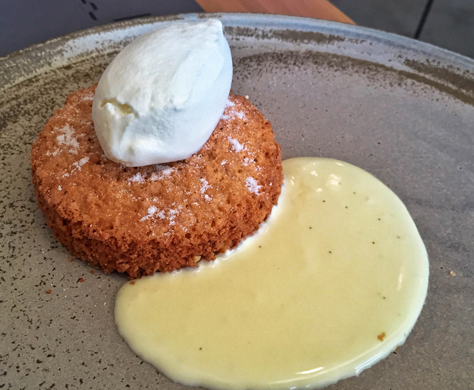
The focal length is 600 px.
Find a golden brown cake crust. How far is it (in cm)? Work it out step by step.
Location: (154, 193)
Edge pixels: (37, 195), (279, 187)
Size in pixels = sqrt((279 - 37)**2 + (195 - 187)**2) = 242 px
Real size ~ 8.1 cm
Distance = focal length * real size / size in pixels = 600 * 8.1 / 242 = 20.1 cm
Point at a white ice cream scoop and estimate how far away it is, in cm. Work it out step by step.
Location: (164, 93)
Edge pixels: (109, 157), (221, 24)
Size in pixels = sqrt((221 - 109)**2 + (157 - 24)**2) = 174 px
Real size ~ 5.6 cm
Distance = focal length * real size / size in pixels = 600 * 5.6 / 174 = 19.3 cm
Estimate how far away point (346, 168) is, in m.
0.238
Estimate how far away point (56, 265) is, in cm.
20.7
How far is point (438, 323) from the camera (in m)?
0.201
